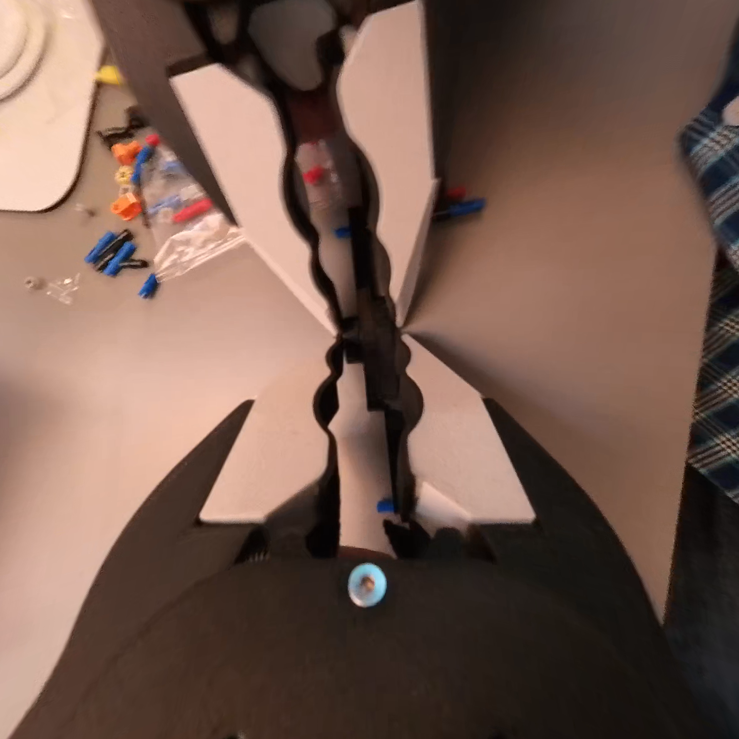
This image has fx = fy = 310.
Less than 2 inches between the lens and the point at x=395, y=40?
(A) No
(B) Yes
(A) No
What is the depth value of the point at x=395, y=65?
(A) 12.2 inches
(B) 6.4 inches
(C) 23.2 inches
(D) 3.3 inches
(D) 3.3 inches
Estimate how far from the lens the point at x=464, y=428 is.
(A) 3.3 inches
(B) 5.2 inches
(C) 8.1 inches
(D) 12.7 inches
(A) 3.3 inches
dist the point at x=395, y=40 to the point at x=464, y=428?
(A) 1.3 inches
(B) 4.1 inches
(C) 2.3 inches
(B) 4.1 inches
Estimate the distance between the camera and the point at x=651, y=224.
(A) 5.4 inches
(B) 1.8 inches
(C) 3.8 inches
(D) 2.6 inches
(A) 5.4 inches
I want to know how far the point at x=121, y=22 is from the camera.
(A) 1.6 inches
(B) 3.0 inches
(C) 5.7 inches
(B) 3.0 inches
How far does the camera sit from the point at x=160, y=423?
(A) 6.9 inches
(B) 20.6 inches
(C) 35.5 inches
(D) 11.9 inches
(A) 6.9 inches
